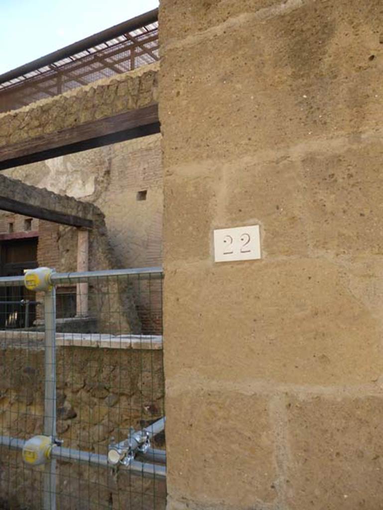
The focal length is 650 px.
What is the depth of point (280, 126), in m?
2.231
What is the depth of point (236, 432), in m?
2.223
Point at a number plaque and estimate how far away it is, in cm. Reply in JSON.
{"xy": [237, 243], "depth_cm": 225.2}
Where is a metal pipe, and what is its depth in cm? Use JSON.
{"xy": [105, 275], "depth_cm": 260.9}
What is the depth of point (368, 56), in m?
2.149
